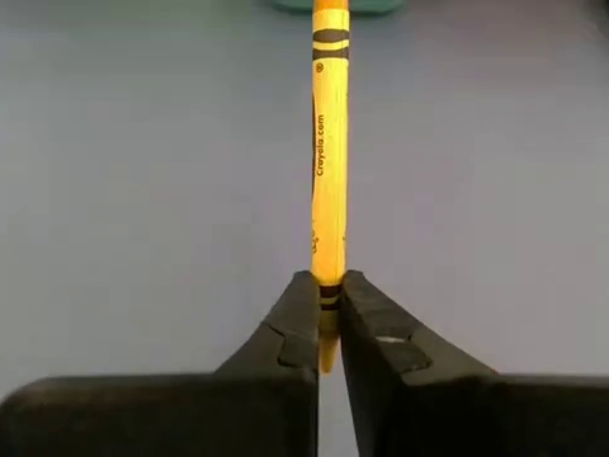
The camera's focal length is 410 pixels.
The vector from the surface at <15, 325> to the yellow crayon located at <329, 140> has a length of 13.2 cm.
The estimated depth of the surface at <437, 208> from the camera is 18.7 cm.
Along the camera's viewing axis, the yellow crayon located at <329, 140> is 9.9 cm out.
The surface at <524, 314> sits 17.3 cm from the camera.
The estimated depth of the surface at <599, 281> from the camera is 18.4 cm.
